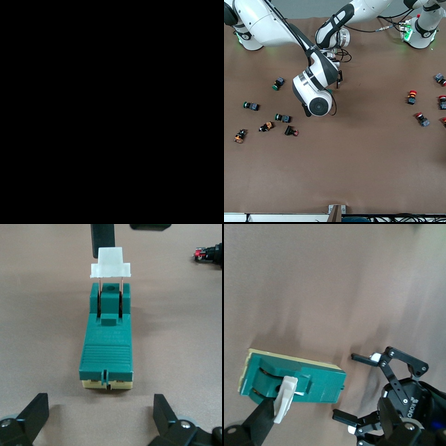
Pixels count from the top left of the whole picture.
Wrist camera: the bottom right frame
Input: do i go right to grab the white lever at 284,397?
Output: No
